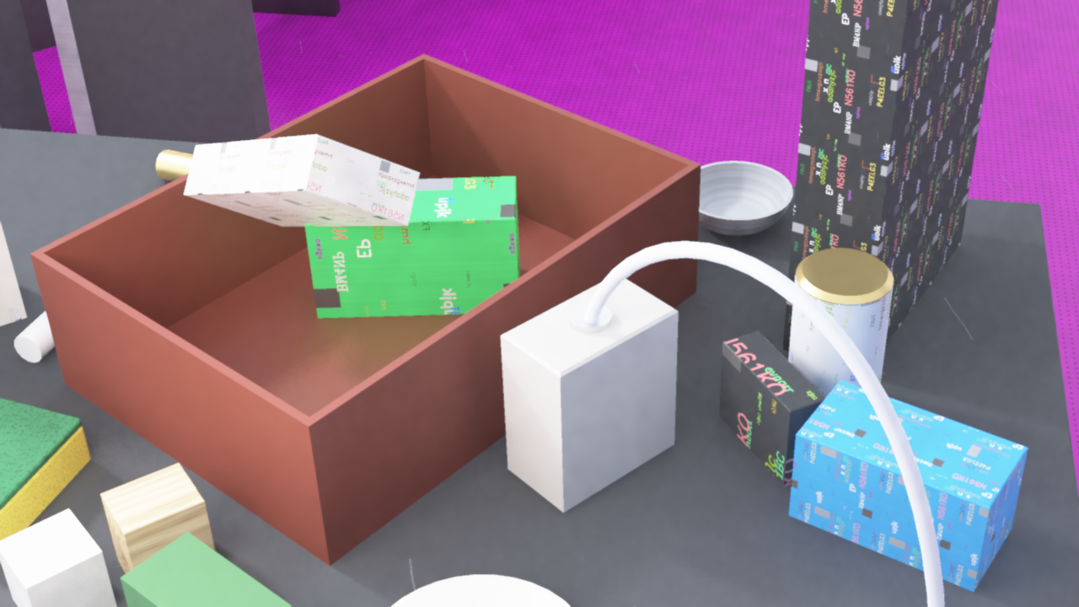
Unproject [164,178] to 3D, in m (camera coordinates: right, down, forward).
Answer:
(-0.342, -0.114, 1.414)

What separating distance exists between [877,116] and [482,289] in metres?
0.347

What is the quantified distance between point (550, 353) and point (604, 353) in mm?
35

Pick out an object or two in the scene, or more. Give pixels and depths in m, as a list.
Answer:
- box (872,493): 0.986 m

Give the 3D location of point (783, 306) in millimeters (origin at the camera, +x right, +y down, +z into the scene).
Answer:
(195, 2, 1235)

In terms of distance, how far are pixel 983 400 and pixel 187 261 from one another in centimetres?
61.8

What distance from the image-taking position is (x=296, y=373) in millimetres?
1179

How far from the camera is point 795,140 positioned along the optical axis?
299.9 centimetres

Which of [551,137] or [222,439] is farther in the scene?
[551,137]

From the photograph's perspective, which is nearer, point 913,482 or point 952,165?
point 913,482

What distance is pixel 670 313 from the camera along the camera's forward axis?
3.377 feet

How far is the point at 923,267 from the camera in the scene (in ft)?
3.992

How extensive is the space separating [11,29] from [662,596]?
1.922 metres

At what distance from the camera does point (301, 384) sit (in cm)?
116.8

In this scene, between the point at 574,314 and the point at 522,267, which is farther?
the point at 522,267

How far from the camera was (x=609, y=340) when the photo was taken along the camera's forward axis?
1006 mm

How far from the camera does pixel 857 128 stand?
1049mm

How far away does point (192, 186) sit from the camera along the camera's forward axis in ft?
3.799
